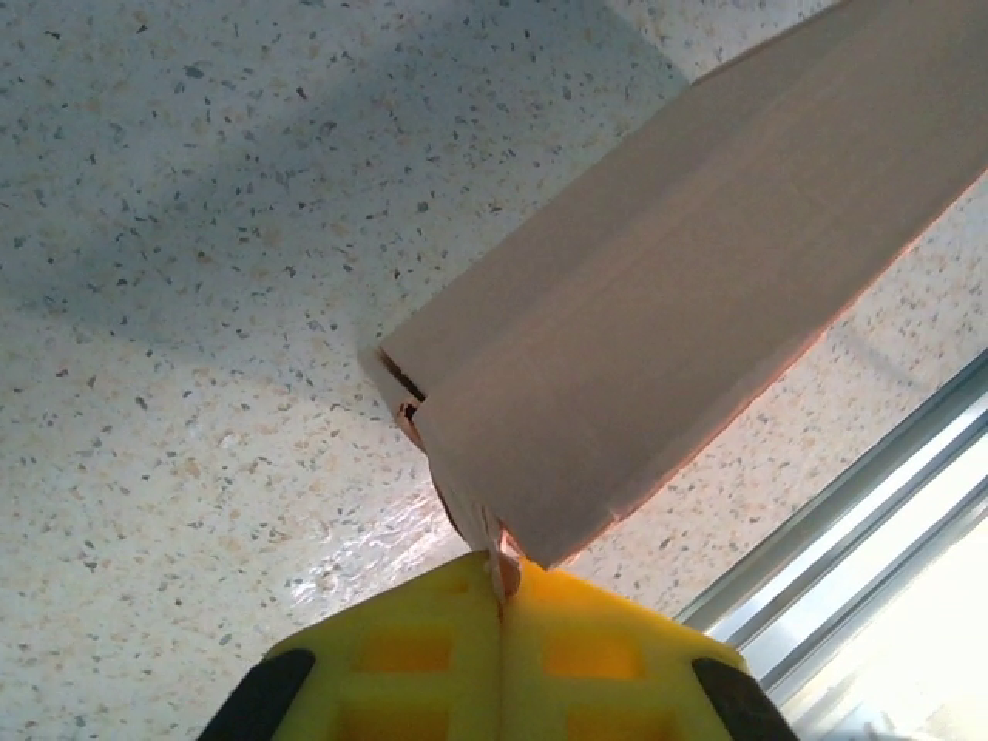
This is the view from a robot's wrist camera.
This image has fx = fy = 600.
Relative to the TCP, is the box near column 659, row 351 off to the right? Answer in JSON. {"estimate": true}
Going by the picture from the wrist, should the gripper shift up or shift down to point at the box near column 659, row 351? Answer in JSON. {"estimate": "up"}
